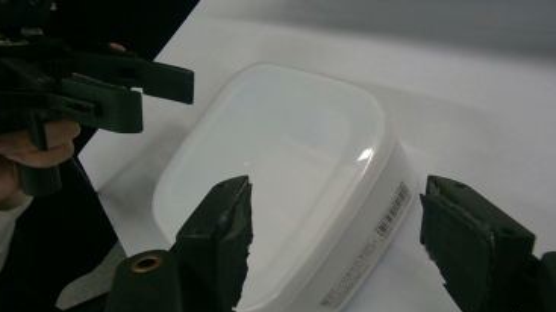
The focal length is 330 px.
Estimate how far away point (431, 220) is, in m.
0.092
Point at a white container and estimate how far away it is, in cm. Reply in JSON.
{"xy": [293, 129], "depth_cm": 15.5}
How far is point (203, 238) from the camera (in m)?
0.069
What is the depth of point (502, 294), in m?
0.069
